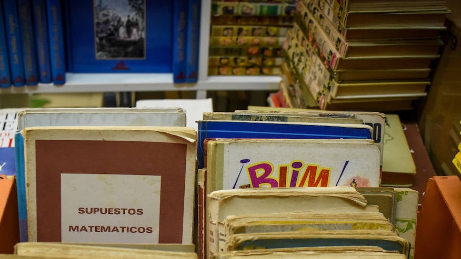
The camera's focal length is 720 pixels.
Q1. Give the 3D distance separating the light brown book cover at <110, 184> and pixel <52, 35>. Report lengths in centimetres. Answer in a sentence.
A1. My estimate is 34.0 cm.

Q2. Which is closer: pixel <313, 223>, pixel <52, 35>? Tell me briefly.
A2. Pixel <313, 223>.

Q3. I need to know: is pixel <6, 26> nearer the camera than pixel <143, 171> is?
A3. No.

